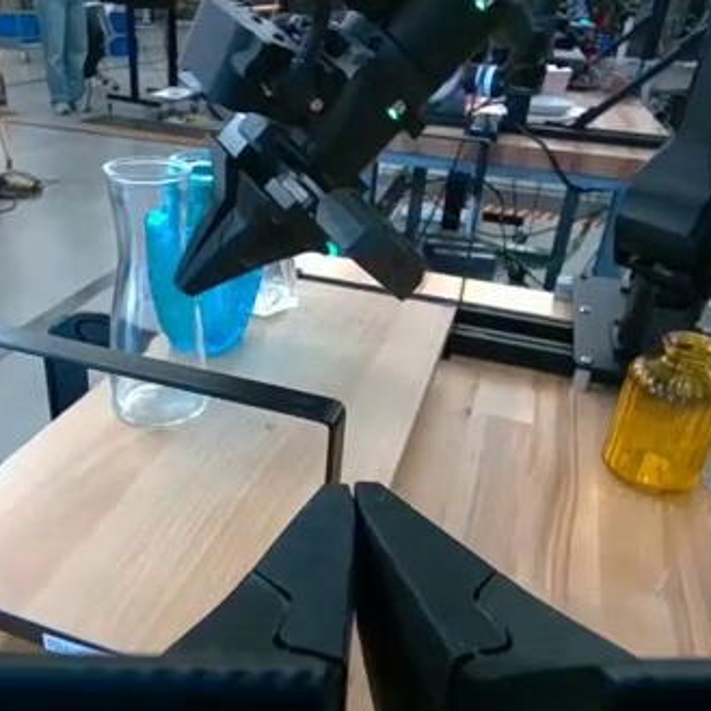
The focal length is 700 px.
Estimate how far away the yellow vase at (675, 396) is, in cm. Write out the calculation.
Physical size ≈ 10.3 cm
Endpoints: (645, 486), (697, 333)
Size in pixels = √((697 - 645)² + (486 - 333)²) = 162 px
Depth = focal length × physical size / size in pixels = 700 × 10.3 / 162 = 44.5 cm
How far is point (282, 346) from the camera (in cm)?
51.0
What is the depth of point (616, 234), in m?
0.539
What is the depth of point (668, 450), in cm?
44.0
